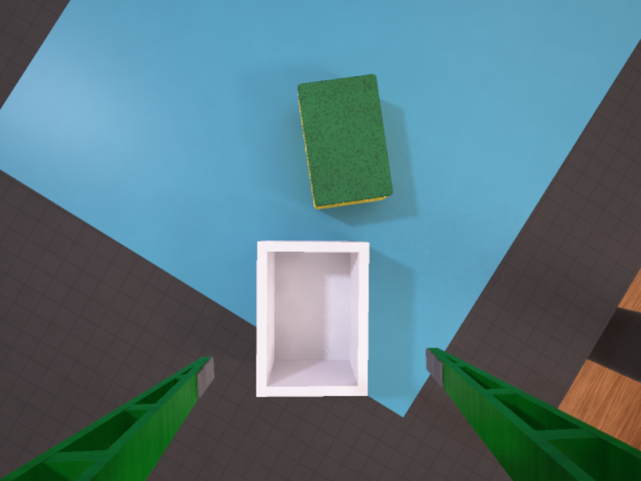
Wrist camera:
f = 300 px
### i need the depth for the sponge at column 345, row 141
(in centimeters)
23.5 cm

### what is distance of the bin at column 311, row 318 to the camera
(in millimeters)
265 mm

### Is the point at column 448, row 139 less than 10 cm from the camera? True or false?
False

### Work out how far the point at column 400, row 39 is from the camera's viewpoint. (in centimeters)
26.7 cm

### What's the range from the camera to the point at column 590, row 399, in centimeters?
113.8 cm

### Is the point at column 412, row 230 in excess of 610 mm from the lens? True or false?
False

